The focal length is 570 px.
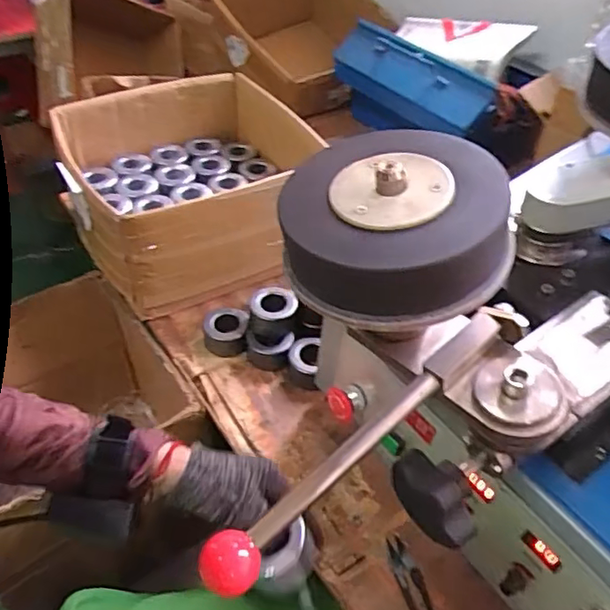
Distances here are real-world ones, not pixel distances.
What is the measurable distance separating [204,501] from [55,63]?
1.20 m

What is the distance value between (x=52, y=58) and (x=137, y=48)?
0.22 metres

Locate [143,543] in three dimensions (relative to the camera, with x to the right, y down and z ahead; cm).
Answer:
(-23.6, 34.8, 83.2)

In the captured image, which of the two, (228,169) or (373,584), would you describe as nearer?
(373,584)

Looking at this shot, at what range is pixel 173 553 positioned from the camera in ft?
2.73

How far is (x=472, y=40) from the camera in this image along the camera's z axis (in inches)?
42.44

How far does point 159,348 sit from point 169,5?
1194 mm

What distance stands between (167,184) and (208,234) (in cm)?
20.9

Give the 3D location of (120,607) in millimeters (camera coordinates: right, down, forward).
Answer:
(-196, 321, 604)

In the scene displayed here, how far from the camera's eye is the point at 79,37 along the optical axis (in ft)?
4.76

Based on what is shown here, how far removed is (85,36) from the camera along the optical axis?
1.45m

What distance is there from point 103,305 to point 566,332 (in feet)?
2.22

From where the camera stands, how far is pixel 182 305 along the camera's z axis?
0.80m

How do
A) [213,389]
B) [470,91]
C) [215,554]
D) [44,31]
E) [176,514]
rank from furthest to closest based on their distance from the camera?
1. [44,31]
2. [470,91]
3. [176,514]
4. [213,389]
5. [215,554]

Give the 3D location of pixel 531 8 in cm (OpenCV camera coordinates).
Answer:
(48.7, -64.0, 122.8)

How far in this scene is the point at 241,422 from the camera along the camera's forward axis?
68.1 cm

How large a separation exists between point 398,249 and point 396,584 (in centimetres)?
39.3

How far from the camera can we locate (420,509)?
1.193 feet

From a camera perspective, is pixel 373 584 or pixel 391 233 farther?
pixel 373 584

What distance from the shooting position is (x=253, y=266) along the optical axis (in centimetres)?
80.7

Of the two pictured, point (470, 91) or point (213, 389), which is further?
point (470, 91)

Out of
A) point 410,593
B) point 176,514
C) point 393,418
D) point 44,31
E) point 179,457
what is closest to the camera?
point 393,418

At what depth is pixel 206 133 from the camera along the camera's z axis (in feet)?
3.20
